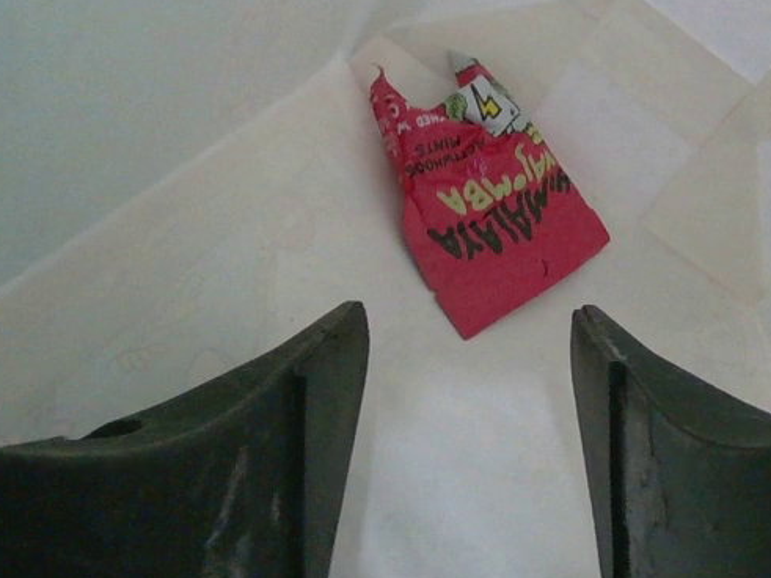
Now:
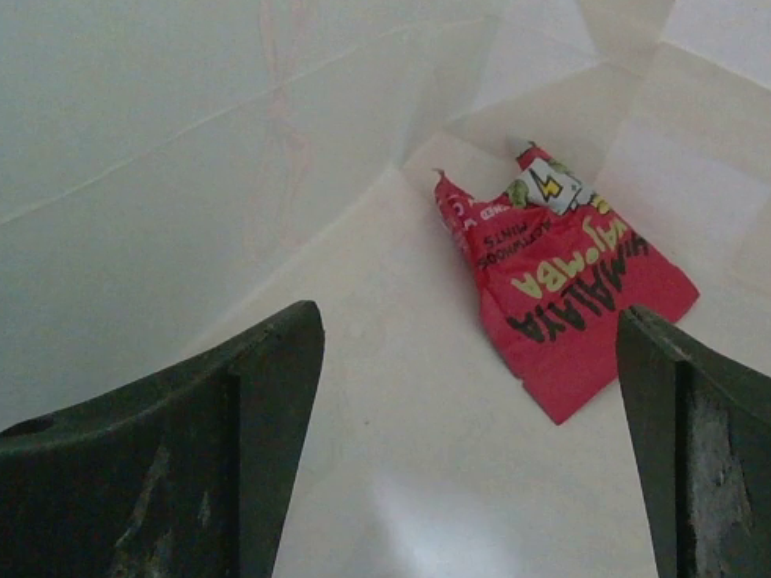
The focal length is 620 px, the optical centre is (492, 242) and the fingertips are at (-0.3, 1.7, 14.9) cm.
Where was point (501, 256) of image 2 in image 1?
[430, 167]
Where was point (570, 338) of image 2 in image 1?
[487, 259]
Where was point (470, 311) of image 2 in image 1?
[392, 216]
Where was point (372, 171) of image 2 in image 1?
[326, 55]
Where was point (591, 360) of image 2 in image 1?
[503, 284]
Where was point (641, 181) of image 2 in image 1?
[570, 123]
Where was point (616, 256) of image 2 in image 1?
[540, 188]
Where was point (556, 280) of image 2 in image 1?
[482, 200]
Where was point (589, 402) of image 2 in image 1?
[497, 323]
